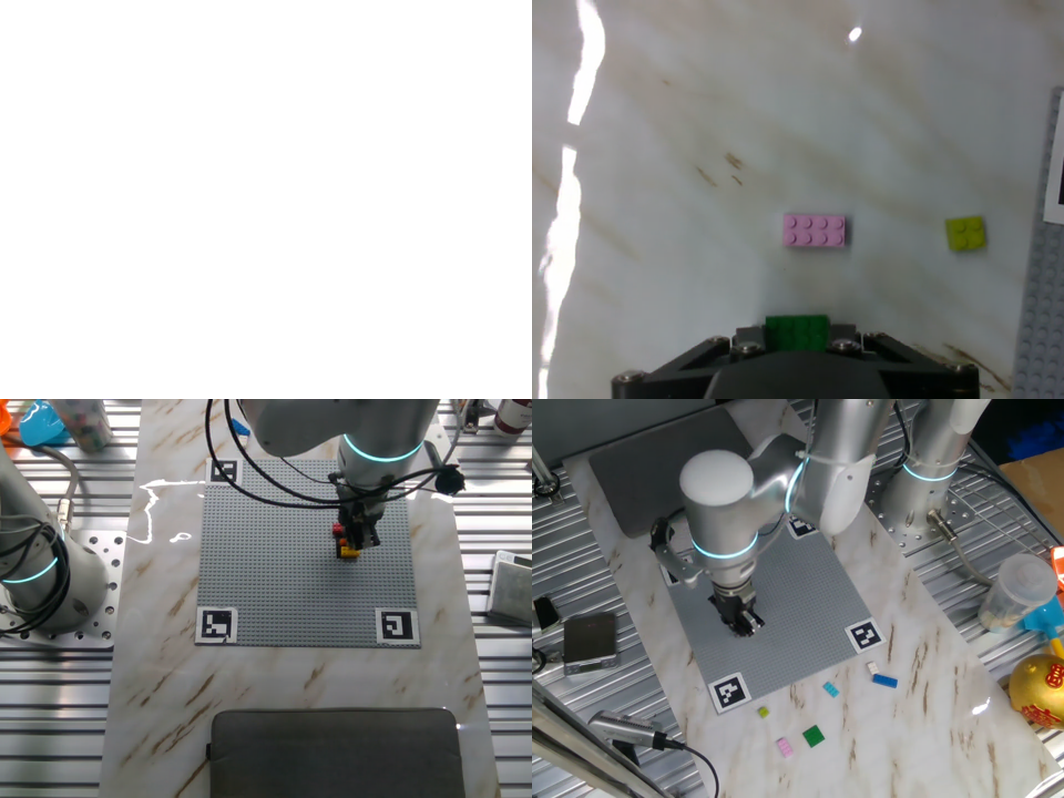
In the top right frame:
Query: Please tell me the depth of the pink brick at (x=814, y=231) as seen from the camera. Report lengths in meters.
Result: 0.257 meters or so.
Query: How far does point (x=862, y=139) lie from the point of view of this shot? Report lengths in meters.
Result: 0.268 meters from the camera.
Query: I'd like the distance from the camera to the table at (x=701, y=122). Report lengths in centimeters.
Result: That's 26.6 centimeters.
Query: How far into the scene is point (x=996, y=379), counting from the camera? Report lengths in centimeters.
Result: Approximately 26.5 centimeters.
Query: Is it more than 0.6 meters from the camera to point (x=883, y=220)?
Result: no
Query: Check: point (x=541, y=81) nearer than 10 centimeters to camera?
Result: no
